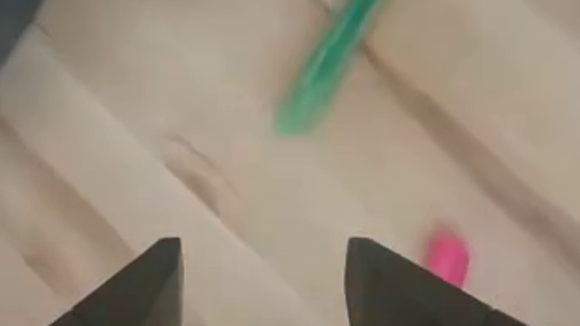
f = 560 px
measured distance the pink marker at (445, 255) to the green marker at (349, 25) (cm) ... 9.5
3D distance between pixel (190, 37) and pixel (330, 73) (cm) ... 5.7
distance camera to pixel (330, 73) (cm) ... 21.4
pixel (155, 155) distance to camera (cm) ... 23.6
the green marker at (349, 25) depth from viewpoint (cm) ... 20.7
